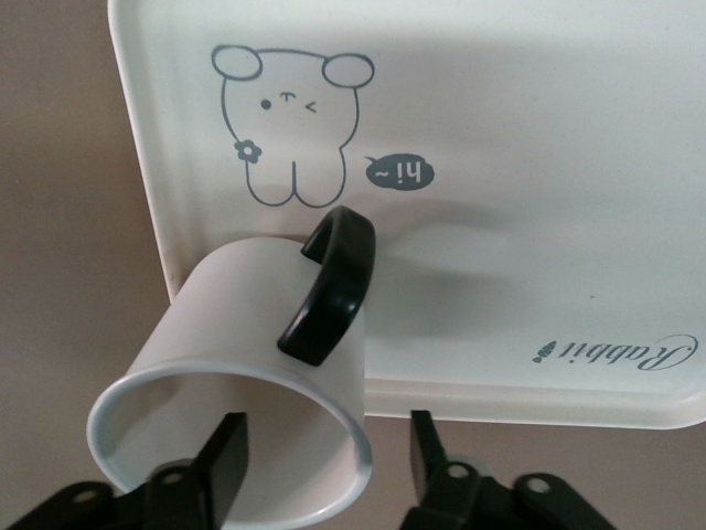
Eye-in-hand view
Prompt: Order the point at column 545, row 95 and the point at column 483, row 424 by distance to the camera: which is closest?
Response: point at column 545, row 95

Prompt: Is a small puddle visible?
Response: No

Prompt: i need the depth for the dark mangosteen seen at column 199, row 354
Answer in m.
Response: Can't see any dark mangosteen

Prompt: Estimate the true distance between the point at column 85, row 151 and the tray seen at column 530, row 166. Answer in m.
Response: 0.185

